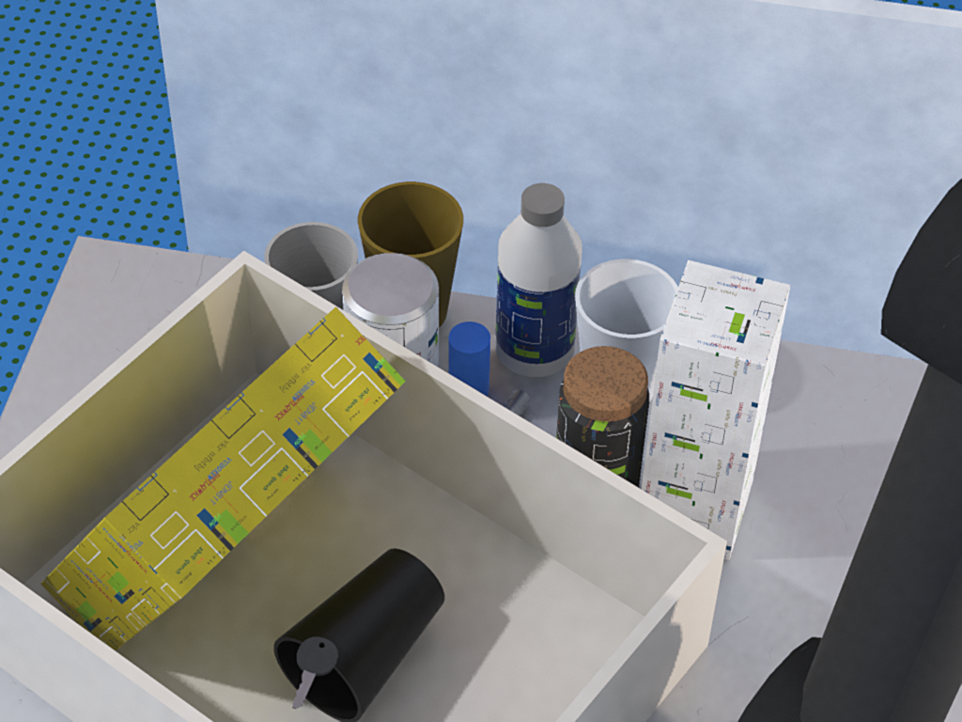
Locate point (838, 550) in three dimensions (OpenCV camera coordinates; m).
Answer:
(0.247, 0.131, 1.437)

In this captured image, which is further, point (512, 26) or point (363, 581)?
point (512, 26)

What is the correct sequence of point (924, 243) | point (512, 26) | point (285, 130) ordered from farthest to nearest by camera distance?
point (285, 130) → point (512, 26) → point (924, 243)

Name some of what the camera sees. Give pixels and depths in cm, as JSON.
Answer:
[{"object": "jar", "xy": [606, 409], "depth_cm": 134.3}]

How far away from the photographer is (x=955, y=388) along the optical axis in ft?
3.271

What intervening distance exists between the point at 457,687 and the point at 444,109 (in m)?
0.619

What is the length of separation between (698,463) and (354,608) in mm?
244

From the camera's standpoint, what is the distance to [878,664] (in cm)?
111.0

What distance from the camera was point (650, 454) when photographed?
1.371 metres

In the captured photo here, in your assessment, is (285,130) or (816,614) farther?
(285,130)

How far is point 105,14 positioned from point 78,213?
0.410 metres

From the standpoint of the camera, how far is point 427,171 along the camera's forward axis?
6.114 feet

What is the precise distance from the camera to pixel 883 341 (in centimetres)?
192.2

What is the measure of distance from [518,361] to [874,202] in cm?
43.3

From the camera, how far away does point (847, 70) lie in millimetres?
1687

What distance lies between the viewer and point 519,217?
145.0cm

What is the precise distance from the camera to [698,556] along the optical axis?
1286mm

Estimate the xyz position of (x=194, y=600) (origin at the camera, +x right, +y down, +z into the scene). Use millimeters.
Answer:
(-192, 161, 1399)
